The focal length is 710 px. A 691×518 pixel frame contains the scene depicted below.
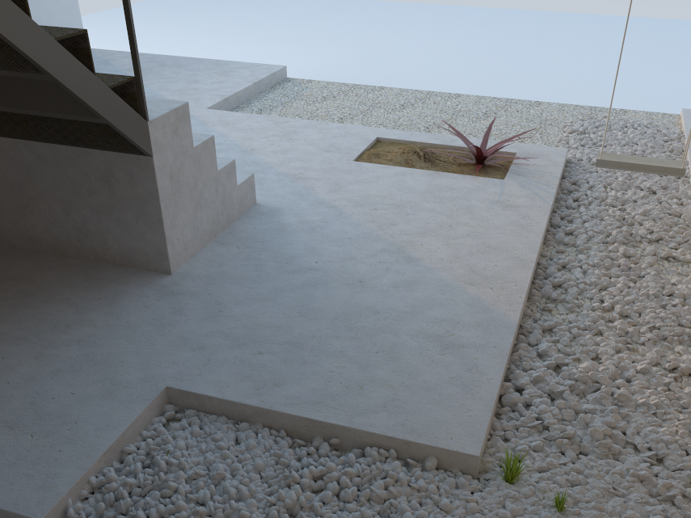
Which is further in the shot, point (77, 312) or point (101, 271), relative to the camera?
point (101, 271)

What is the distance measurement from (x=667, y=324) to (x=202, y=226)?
2.29 metres

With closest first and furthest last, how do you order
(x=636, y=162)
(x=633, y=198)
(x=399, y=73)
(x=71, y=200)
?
(x=71, y=200)
(x=636, y=162)
(x=633, y=198)
(x=399, y=73)

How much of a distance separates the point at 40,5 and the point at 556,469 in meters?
6.98

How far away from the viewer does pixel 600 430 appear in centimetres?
249

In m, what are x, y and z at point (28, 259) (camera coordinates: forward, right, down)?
(3.62, -1.57, 0.00)

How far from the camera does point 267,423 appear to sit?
2580 mm

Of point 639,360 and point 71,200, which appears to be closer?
point 639,360

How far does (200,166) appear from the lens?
3.59 m

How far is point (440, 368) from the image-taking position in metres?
2.76

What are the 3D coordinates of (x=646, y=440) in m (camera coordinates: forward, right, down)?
(2.50, 1.09, 0.66)

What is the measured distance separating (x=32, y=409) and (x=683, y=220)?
12.0 ft

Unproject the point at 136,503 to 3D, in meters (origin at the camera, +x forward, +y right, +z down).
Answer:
(2.21, -0.66, 0.77)

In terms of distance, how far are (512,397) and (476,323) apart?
1.54 ft

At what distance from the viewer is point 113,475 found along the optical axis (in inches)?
90.2

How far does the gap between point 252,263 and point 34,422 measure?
136 centimetres

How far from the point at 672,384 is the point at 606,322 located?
0.53 m

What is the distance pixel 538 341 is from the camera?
10.1 feet

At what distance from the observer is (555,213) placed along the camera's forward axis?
14.1ft

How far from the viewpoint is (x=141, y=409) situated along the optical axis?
255 cm

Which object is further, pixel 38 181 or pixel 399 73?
pixel 399 73

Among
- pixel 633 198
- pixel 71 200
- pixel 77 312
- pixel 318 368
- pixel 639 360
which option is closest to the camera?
pixel 318 368

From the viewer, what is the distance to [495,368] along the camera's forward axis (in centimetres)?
276
